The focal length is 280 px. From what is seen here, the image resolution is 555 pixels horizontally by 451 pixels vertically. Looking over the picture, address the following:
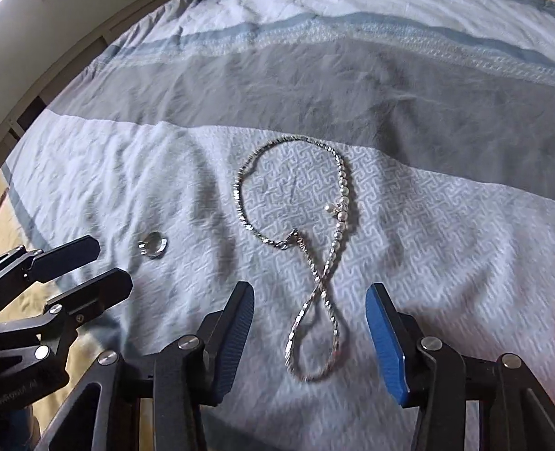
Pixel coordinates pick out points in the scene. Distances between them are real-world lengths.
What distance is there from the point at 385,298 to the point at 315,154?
0.112 metres

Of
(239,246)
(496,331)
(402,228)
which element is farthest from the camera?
(239,246)

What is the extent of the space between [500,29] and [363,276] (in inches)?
16.15

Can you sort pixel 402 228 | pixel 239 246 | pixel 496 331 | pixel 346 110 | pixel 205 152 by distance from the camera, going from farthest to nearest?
pixel 205 152, pixel 346 110, pixel 239 246, pixel 402 228, pixel 496 331

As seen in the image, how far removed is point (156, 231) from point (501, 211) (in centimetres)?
22.7

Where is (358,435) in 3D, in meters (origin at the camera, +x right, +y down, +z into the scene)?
(0.034, 0.098, 0.100)

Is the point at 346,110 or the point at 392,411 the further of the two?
the point at 346,110

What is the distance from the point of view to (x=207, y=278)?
0.524ft

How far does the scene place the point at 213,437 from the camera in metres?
0.113

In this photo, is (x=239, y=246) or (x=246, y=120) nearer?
(x=239, y=246)

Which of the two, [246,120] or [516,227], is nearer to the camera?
[516,227]

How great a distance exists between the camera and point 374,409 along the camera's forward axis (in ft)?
0.343

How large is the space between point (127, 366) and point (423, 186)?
17.1 cm

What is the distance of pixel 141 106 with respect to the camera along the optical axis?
32.1cm

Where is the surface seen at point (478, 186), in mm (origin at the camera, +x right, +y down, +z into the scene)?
(122, -24, 139)

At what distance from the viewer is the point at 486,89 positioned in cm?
17.3

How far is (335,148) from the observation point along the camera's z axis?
7.11 inches

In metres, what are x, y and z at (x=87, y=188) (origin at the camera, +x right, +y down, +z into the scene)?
(-0.211, -0.038, 0.258)

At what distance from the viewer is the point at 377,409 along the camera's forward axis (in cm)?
10.4

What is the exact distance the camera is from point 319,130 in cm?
19.2

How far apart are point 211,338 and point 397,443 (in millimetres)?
99

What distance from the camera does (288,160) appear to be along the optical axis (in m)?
0.187

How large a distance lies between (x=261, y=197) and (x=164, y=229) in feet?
0.242
